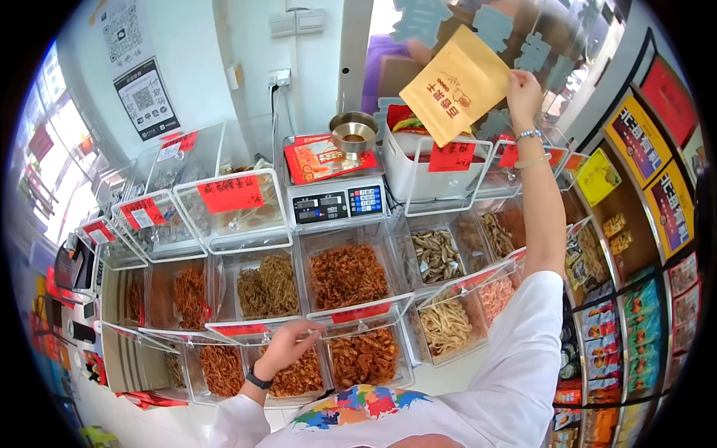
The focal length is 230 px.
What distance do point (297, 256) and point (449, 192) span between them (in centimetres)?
59.6

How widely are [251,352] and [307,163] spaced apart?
70.8 cm

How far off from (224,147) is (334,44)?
0.539 m

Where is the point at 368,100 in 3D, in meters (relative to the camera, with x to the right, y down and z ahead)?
(0.043, -0.648, 1.134)

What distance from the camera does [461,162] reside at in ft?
2.180

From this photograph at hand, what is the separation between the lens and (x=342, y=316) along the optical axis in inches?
22.42

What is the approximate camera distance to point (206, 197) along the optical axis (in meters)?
0.475

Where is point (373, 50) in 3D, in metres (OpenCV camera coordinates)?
(0.065, -0.871, 0.954)

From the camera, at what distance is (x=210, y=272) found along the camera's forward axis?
604 millimetres

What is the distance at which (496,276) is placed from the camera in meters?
0.953

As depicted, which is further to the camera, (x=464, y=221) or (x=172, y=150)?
(x=464, y=221)

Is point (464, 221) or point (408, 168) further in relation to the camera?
point (464, 221)

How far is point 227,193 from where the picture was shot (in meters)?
0.486

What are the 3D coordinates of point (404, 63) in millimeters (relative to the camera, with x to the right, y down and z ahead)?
(226, -802, 965)

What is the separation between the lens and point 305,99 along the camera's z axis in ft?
2.622

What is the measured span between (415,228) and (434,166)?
0.402 m

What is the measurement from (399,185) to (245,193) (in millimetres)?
483

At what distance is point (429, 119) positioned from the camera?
50.1 centimetres

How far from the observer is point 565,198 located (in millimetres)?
985

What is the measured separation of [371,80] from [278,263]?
1.008m
